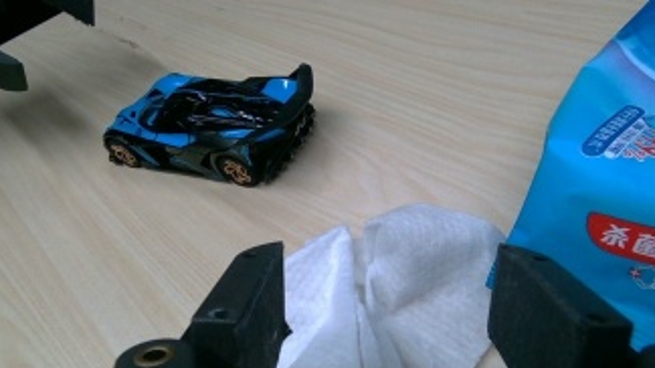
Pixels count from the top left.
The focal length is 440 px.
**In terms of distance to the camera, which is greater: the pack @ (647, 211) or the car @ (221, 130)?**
The car, I'd say.

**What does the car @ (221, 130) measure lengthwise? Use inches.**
That's around 5.1 in.

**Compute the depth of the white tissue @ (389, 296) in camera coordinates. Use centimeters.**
It's about 17.4 cm away.

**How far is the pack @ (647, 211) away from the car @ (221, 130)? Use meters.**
Around 0.196 m.

